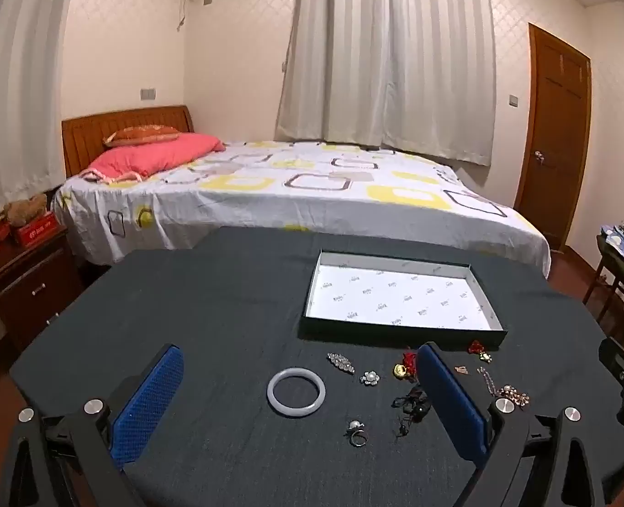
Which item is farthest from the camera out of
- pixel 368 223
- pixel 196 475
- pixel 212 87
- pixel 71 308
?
pixel 212 87

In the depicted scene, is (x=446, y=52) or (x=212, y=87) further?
(x=212, y=87)

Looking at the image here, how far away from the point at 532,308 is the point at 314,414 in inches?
19.48

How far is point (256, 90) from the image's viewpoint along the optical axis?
1.942 metres

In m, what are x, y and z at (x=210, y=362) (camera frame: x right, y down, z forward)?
(-0.134, 0.144, 0.336)

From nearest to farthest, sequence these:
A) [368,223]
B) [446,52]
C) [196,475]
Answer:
[196,475], [368,223], [446,52]

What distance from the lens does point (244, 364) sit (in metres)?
0.341

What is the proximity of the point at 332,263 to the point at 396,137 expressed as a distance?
5.510ft

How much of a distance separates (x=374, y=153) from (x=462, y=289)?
1496 mm

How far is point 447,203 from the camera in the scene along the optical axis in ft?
2.621

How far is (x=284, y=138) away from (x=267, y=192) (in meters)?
1.407

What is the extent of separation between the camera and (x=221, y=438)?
24.2 cm

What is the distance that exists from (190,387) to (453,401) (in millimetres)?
320

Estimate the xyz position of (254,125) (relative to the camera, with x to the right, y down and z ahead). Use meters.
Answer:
(-0.453, -1.031, 2.071)

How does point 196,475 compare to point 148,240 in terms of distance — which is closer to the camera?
point 196,475

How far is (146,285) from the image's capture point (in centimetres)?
47.8

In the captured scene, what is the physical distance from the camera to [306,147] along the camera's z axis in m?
1.799

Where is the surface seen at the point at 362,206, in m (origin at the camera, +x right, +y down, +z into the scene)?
(0.139, -0.130, 0.761)

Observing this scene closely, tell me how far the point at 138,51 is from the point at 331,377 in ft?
7.396

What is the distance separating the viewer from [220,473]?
0.670ft

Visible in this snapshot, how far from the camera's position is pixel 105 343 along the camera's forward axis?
0.334 meters

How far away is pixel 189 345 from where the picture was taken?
0.359 meters

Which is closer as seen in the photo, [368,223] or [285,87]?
[368,223]
